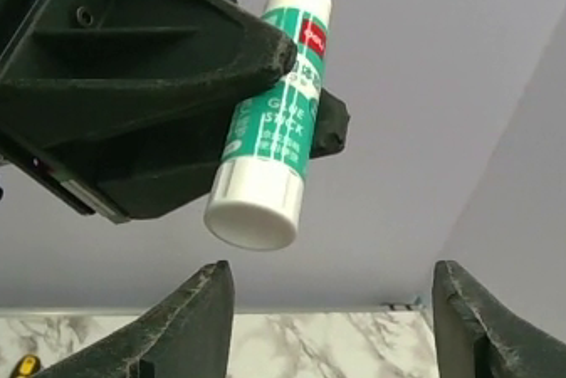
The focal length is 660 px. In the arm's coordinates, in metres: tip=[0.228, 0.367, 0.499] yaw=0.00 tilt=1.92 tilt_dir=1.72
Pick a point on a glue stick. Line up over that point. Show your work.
Glue stick: pixel (257, 194)
Where the gripper would land: below the picture
Offset right in the picture ≈ -0.022 m
Offset up in the picture ≈ -0.004 m
Picture right, in the arm's axes = (cos(yaw), sin(yaw)) = (cos(0.00), sin(0.00)) = (1.000, 0.000)
Picture up, in the arm's axes = (-sin(yaw), cos(yaw)) = (0.000, 1.000)
Move = offset right × picture right + offset up × picture up = -0.022 × (1.000, 0.000) + (-0.004) × (0.000, 1.000) = (-0.022, -0.004) m
New position = tip + move = (0.228, 0.367) + (-0.022, -0.004) = (0.206, 0.363) m
Distance to move = √((-0.022)² + (-0.004)²) = 0.022 m
Lined up before moving (within 0.02 m)? 0.022 ≥ 0.02, so no
